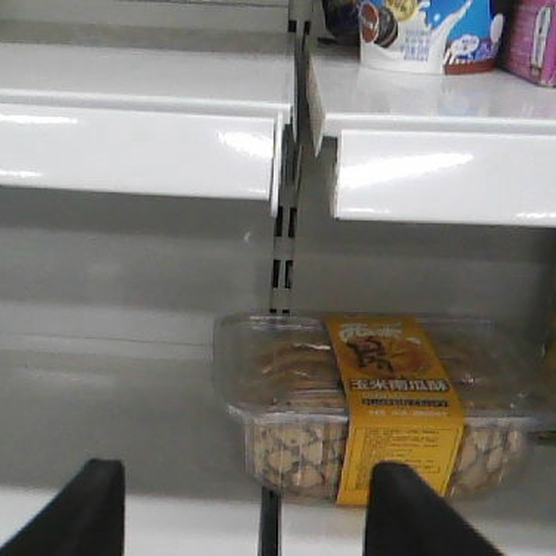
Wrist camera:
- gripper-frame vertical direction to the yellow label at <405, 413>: down
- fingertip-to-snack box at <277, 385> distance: 0.376 m
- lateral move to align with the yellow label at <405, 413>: right by 0.103 m
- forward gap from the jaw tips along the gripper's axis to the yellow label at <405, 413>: 0.307 m
